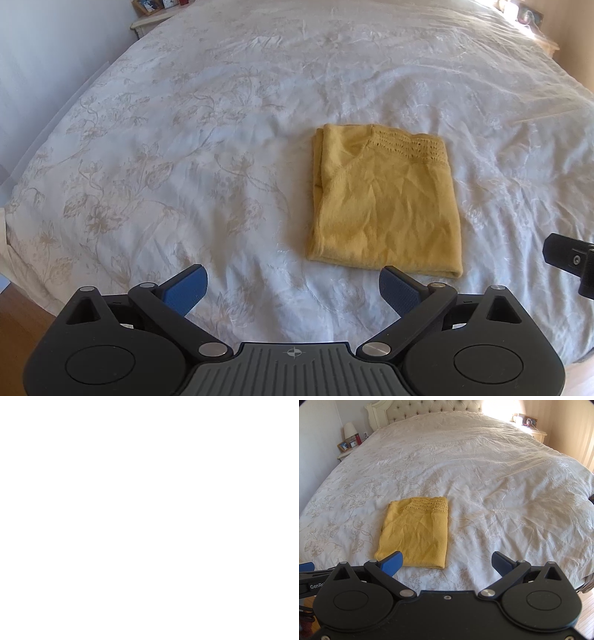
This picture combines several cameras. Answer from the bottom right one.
### what is distance between the bed seen at column 483, row 474 and the surface at column 463, row 495
I need it in m. No need to be exact. Number only.
0.16

### Checking: how far is the bed seen at column 483, row 474 from my camera right now? I need it in m. No need to be exact. Number only.
0.55

### is the surface at column 482, row 408 further away than 0.7 metres from cam
Reply YES or NO.
YES.

### From the camera, how far is the surface at column 435, row 479? I need it in m. No need to be exact. Number only.
0.54

### Find the depth of the surface at column 423, row 582. I need it in m. No need to be exact. Number only.
0.30

### Farther one, the surface at column 548, row 536 or the surface at column 444, row 600?
surface at column 548, row 536

### In this image, is the surface at column 465, row 421 over 0.6 metres away from the camera? Reply YES or NO.
YES.

